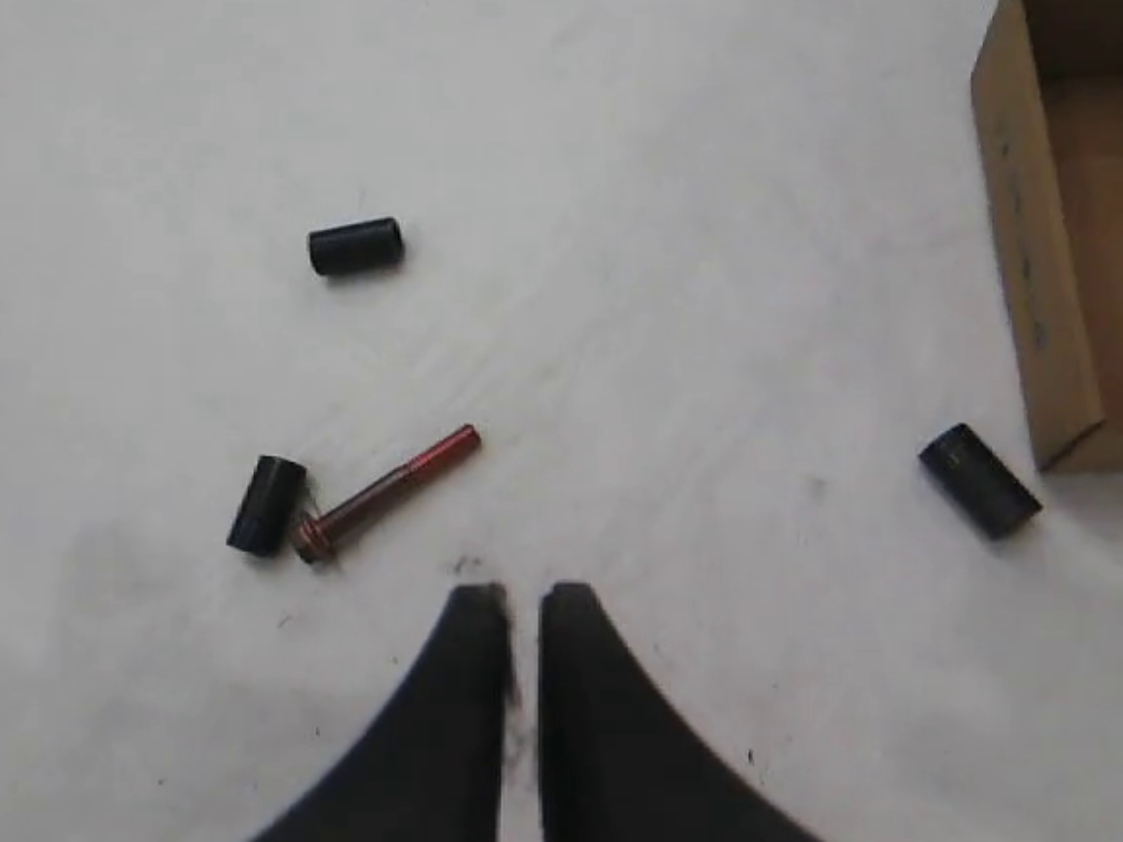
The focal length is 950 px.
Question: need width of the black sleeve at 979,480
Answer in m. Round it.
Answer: 0.02m

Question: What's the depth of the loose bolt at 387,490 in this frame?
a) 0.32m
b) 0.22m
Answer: a) 0.32m

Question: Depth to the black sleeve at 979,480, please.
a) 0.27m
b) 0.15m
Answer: a) 0.27m

